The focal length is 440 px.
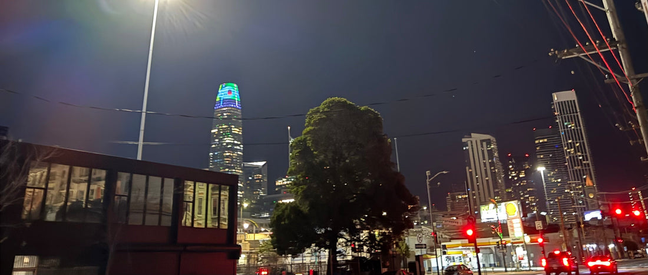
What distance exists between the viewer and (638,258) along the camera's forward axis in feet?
244

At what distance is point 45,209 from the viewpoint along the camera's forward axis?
2258 cm

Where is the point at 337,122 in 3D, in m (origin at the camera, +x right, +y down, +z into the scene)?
(1.10, -1.23, 36.22)

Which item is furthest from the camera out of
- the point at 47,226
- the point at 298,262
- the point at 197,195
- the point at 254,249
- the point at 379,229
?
the point at 254,249

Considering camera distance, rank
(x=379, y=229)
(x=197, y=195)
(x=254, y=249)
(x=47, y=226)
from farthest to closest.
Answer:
(x=254, y=249) → (x=379, y=229) → (x=197, y=195) → (x=47, y=226)

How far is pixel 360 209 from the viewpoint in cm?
3459

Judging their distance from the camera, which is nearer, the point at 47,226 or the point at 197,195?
the point at 47,226

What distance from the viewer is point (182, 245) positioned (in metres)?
27.7

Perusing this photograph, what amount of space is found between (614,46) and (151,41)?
27.3 metres

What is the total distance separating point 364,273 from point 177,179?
1663 cm

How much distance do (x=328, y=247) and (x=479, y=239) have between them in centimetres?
3681

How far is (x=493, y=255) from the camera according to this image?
209 feet

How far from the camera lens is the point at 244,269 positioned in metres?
47.6

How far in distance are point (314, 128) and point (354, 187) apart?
5.95 meters

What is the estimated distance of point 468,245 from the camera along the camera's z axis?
61.2 metres

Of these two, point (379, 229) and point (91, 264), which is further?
point (379, 229)

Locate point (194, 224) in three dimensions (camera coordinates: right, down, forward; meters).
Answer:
(-8.74, 5.86, 29.27)

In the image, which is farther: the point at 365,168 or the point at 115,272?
the point at 365,168

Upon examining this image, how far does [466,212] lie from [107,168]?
56075 millimetres

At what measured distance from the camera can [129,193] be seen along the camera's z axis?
26188 millimetres

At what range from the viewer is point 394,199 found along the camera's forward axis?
3569 cm

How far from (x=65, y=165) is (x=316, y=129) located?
730 inches

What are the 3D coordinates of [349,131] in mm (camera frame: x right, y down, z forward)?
(2120, -487, 36000)
